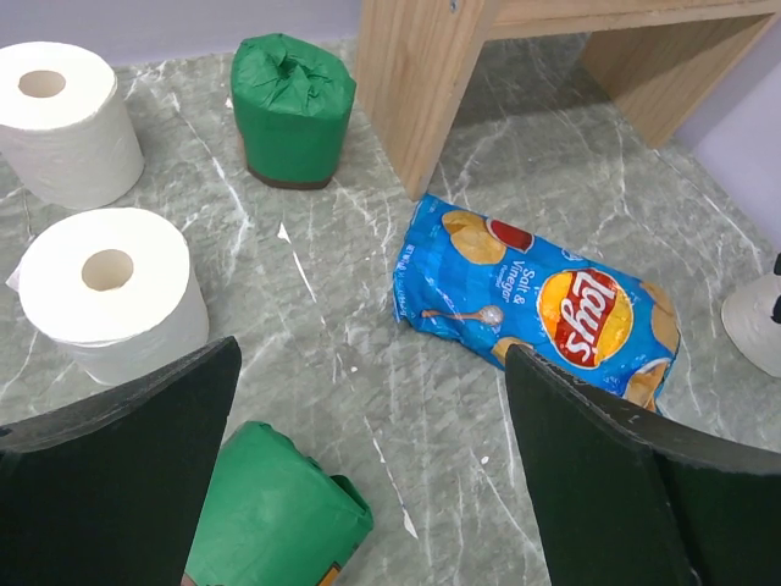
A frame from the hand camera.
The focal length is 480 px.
### In this photo, which edge of the green-wrapped paper towel roll at 294,92 faces toward the white roll at 68,141: left or right?
left

### If someone at the camera is told to take the leftmost of the two, which do they pick, the green-wrapped paper towel roll at 294,92 or the white roll at 68,141?
the white roll

